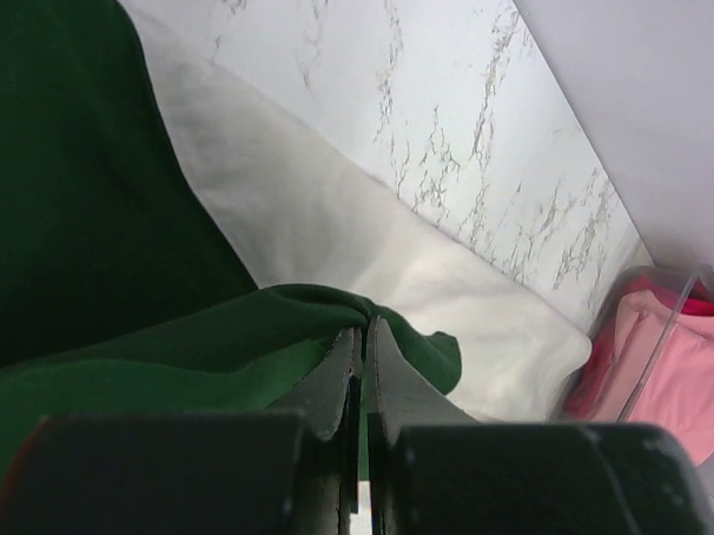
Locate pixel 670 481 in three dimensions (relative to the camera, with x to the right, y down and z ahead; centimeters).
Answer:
(2.1, 1.5, 3.0)

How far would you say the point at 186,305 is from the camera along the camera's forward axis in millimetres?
230

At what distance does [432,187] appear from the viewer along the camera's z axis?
332 mm

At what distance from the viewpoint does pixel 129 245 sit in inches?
8.28

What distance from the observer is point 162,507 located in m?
0.031

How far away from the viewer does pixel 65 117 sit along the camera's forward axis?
0.184 m

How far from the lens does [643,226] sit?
22.80 inches

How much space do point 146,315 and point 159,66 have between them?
11.2cm

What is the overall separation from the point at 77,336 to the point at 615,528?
0.222 m

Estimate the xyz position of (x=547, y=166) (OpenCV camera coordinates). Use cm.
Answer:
(17.3, -9.2, 41.5)

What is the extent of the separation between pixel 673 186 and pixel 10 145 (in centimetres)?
52.8

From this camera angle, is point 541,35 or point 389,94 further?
point 541,35

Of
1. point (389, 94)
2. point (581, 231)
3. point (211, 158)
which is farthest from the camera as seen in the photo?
point (581, 231)

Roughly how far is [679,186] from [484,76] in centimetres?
26.3

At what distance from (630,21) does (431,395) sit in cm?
32.2

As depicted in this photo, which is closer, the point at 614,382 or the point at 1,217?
the point at 1,217

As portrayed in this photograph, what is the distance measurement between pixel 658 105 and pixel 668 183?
0.132 m

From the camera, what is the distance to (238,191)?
0.243 meters

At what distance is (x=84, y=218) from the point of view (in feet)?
0.647

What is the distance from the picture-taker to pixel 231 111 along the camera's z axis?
22.8 cm

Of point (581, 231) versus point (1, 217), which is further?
point (581, 231)

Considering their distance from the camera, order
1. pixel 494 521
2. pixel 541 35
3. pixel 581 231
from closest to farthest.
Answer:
pixel 494 521, pixel 541 35, pixel 581 231

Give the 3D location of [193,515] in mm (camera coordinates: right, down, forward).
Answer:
(-11, 16, 30)
